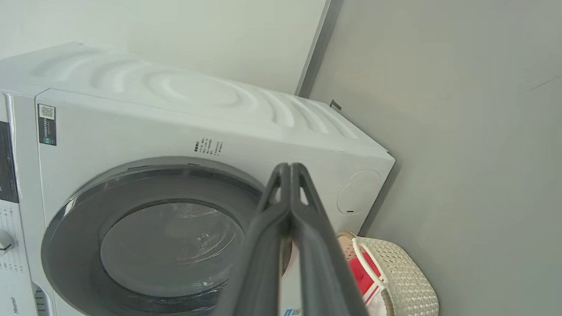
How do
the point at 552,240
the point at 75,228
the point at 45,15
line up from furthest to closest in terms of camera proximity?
the point at 45,15 > the point at 75,228 > the point at 552,240

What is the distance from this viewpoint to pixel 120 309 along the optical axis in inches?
23.46

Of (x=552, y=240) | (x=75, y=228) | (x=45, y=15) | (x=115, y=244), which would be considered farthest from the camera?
(x=45, y=15)

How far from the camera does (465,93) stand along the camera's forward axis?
516 millimetres

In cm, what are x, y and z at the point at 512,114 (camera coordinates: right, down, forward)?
(39.0, -7.3, 43.6)

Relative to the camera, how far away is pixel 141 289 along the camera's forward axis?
62.3 centimetres

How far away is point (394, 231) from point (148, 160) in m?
0.555

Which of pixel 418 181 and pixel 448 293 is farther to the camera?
pixel 418 181

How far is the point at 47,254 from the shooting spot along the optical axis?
442 mm

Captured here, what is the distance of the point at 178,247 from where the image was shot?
0.605 meters

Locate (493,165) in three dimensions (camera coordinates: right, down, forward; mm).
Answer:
(373, 13, 453)

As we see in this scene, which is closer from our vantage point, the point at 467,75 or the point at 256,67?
the point at 467,75

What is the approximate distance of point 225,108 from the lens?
0.594 m

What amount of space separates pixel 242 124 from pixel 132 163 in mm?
214

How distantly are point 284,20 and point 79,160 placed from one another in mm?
829

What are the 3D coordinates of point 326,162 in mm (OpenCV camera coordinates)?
(93, 10, 544)

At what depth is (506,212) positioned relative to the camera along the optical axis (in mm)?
417

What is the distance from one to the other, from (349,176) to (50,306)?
2.419 feet

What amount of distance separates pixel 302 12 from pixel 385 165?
2.316 feet

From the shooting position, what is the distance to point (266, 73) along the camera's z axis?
1.074 metres

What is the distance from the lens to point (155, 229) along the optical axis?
556 millimetres

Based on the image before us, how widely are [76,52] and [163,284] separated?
2.028 feet

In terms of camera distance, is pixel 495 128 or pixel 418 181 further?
pixel 418 181
